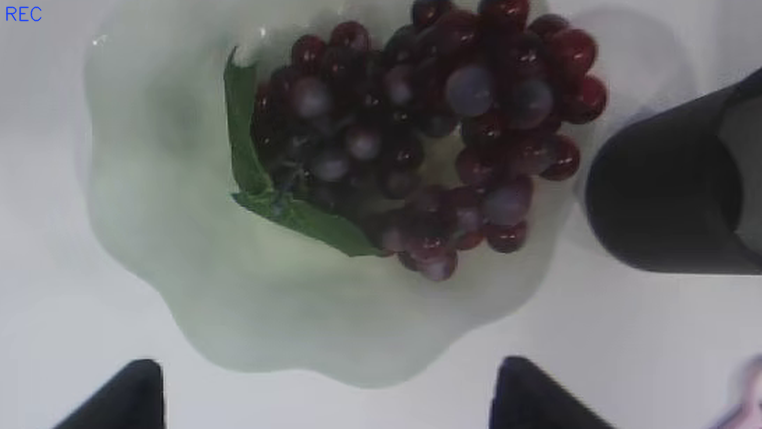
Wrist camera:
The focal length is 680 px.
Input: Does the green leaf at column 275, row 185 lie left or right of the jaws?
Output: left
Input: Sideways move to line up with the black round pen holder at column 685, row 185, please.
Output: right: 14.0 centimetres
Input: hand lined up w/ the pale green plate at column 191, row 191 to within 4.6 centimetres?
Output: no
